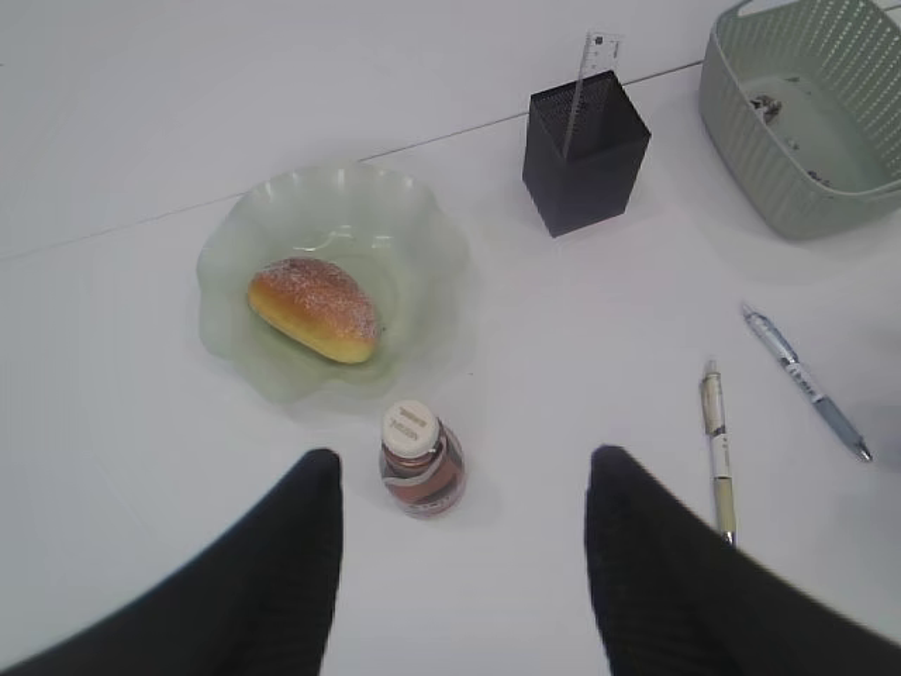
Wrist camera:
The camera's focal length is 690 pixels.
Which of the oval golden-brown bread or the white cap is the shorter distance from the camera? white cap
Quick one: is the oval golden-brown bread under 16 centimeters wide? True or false? true
Estimate the true distance between the white cap at pixel [411, 426] and the oval golden-brown bread at pixel [311, 306]. Measure in cm. Number only. 18.4
